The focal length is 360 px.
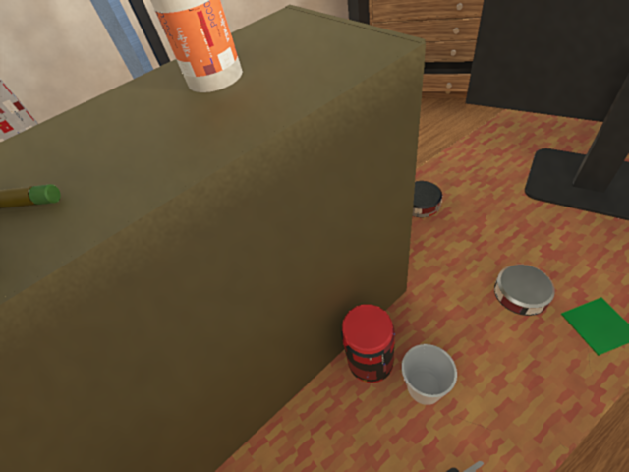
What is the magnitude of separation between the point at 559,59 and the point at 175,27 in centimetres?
64.0

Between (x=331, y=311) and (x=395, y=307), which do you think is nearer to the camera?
(x=331, y=311)

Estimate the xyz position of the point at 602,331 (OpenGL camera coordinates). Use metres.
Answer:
(0.448, -0.149, -0.560)

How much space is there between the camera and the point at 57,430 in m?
0.284

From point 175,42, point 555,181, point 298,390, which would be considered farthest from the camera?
point 555,181

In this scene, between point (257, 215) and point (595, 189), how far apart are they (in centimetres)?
74.7

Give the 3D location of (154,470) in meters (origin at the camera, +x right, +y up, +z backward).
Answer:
(-0.183, -0.268, -0.412)

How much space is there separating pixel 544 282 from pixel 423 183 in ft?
0.998

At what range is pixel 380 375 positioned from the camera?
21.32 inches

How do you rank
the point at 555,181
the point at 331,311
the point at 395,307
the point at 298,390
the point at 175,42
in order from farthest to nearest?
1. the point at 555,181
2. the point at 395,307
3. the point at 298,390
4. the point at 331,311
5. the point at 175,42

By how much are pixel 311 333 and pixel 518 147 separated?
0.699 m

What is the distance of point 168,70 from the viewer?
0.378 m

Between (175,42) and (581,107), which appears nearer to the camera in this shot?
(175,42)

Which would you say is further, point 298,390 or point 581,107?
point 581,107

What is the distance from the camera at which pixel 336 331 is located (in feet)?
1.796

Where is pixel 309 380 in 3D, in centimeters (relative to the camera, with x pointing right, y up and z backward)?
(-0.9, -23.1, -57.7)

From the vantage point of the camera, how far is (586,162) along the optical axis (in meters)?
0.696

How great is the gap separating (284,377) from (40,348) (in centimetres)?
33.1

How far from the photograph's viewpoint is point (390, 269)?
0.559 meters

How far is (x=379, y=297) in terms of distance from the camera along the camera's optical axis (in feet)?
1.937

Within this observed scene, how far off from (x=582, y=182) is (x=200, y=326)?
782 mm

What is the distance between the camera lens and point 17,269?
8.72 inches

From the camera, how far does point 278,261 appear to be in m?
0.357
